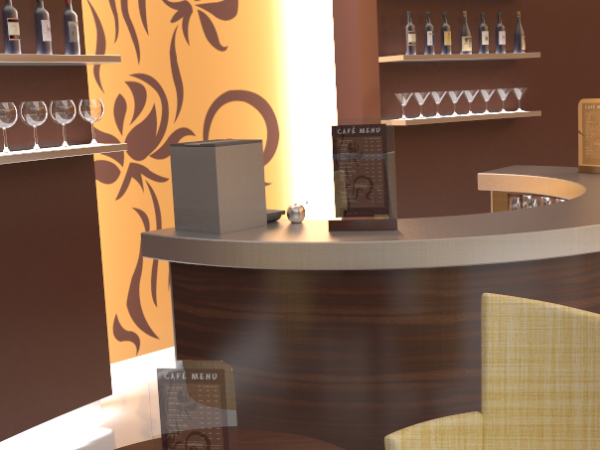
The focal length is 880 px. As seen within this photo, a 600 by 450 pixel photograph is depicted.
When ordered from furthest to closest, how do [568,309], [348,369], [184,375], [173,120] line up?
[173,120]
[348,369]
[568,309]
[184,375]

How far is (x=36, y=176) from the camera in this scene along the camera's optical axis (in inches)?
165

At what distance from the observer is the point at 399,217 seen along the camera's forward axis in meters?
6.12

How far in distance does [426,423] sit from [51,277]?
240 cm

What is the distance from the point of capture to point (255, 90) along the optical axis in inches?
242

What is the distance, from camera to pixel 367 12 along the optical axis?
592 centimetres

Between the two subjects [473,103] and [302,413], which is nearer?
[302,413]

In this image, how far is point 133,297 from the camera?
18.4 ft

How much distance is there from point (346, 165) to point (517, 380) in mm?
1096

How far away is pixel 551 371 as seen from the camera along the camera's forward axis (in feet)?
8.03

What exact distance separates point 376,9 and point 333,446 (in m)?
4.05

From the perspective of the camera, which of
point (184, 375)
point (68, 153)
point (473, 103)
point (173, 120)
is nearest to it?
point (184, 375)

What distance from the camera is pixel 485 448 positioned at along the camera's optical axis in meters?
2.53

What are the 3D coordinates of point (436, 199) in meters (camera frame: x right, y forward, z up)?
(0.98, 6.29, 0.19)

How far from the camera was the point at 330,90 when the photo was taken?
6.65 meters

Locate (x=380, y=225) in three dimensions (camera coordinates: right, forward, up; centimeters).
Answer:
(30, 325, 0)

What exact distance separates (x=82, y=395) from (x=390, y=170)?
2190mm

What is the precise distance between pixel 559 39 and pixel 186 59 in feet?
9.51

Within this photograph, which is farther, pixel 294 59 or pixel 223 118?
pixel 294 59

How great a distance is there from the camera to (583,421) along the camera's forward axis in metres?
2.38

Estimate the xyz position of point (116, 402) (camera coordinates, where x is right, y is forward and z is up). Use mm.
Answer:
(-988, 4823, -959)

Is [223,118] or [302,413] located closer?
[302,413]

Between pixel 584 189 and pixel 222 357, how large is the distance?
2019 mm
